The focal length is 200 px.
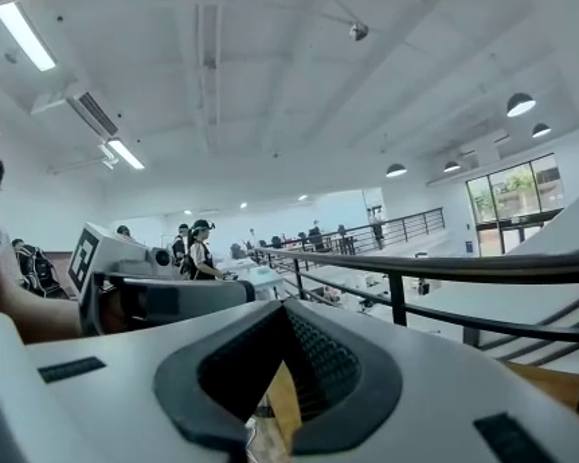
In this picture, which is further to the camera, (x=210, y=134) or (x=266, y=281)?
(x=210, y=134)

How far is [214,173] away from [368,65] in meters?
4.145

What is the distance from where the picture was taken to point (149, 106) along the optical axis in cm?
246.4

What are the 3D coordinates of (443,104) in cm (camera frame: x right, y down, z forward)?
(389.2, -301.2, 372.5)

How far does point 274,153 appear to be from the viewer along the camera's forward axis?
16.398 ft

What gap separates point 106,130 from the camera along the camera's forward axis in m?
1.833

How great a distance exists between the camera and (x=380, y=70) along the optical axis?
2779 mm

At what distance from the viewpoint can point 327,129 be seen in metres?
4.647

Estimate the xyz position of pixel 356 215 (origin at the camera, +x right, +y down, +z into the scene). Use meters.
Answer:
(2.186, -0.495, 6.433)

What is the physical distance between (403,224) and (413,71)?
15.870 feet

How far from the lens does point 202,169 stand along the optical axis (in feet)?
15.246

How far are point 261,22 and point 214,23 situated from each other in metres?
0.605

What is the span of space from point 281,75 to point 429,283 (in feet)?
22.216

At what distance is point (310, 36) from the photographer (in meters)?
1.987

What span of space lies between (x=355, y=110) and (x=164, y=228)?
580.0 cm

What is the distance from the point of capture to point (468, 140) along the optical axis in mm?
4897

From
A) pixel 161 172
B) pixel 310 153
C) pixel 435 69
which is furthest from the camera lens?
pixel 310 153

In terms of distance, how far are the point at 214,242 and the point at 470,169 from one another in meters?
8.584

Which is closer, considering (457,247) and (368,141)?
(368,141)

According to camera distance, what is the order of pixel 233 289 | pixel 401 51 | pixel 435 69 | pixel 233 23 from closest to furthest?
pixel 233 289 < pixel 233 23 < pixel 401 51 < pixel 435 69

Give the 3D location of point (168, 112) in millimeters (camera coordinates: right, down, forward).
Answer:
(-2071, -1988, 2756)

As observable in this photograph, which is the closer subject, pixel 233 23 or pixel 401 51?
pixel 233 23

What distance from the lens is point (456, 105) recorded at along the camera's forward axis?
12.146ft
